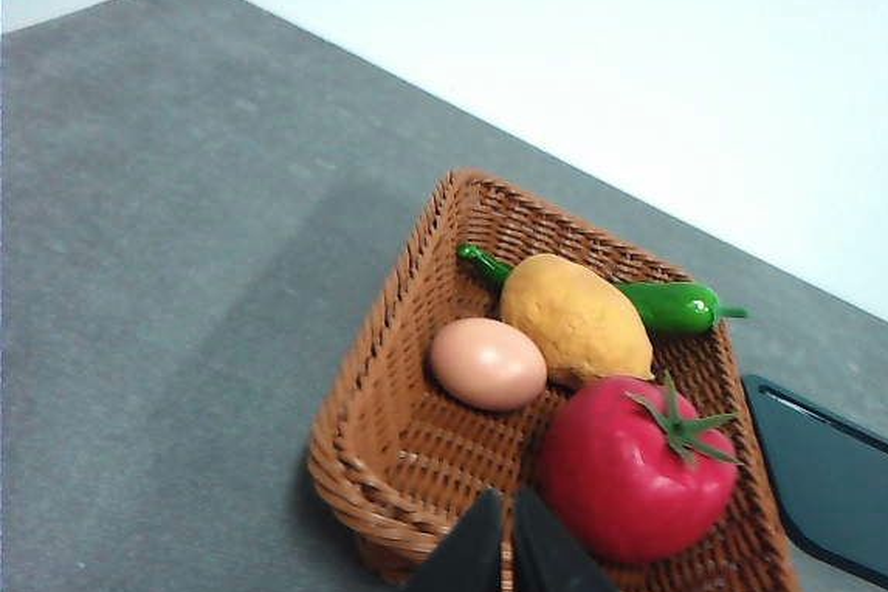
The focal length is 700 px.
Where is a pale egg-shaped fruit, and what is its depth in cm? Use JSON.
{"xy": [485, 364], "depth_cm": 32.7}
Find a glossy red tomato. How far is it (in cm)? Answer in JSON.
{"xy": [636, 467], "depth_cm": 27.4}
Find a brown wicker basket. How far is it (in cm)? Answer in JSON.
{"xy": [380, 433], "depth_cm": 28.4}
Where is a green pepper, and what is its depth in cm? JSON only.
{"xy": [667, 301], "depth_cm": 42.0}
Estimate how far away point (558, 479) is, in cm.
29.2
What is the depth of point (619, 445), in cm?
27.8
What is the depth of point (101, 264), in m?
0.323
